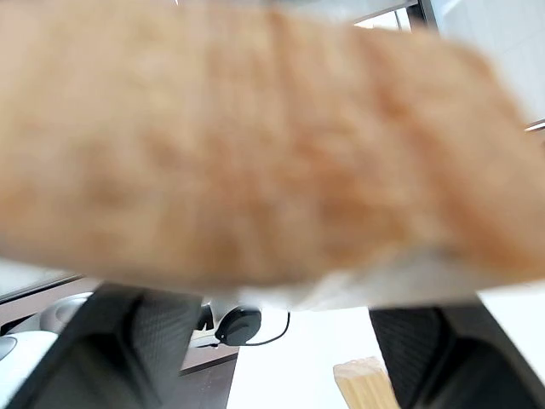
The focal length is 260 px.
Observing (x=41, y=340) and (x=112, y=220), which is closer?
(x=112, y=220)

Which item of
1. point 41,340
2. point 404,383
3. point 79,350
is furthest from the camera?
point 41,340

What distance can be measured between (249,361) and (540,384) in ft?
2.162

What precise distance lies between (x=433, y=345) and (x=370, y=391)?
167mm

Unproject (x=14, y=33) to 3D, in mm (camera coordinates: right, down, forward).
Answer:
(-69, -48, 65)

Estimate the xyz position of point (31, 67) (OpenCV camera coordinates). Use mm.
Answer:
(-59, -36, 61)

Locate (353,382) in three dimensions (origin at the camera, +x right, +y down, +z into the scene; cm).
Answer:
(5.6, 12.0, 18.8)

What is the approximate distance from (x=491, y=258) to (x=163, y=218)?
0.066 metres

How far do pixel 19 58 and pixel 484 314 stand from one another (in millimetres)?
123

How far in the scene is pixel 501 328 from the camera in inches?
2.01

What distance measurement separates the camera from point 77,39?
0.067m

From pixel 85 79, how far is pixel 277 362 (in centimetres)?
62.8

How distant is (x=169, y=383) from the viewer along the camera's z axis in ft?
0.234

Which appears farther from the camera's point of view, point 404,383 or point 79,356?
point 404,383

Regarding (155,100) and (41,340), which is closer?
(155,100)

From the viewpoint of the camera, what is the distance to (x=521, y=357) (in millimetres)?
46

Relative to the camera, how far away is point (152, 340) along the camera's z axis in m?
0.061

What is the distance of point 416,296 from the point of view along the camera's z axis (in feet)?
0.198

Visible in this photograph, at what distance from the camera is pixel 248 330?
36.2cm

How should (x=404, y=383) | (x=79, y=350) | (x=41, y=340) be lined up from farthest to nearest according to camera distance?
1. (x=41, y=340)
2. (x=404, y=383)
3. (x=79, y=350)

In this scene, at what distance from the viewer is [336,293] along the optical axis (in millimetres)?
62

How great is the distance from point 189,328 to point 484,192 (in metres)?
0.085

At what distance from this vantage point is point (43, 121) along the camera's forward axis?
0.054m
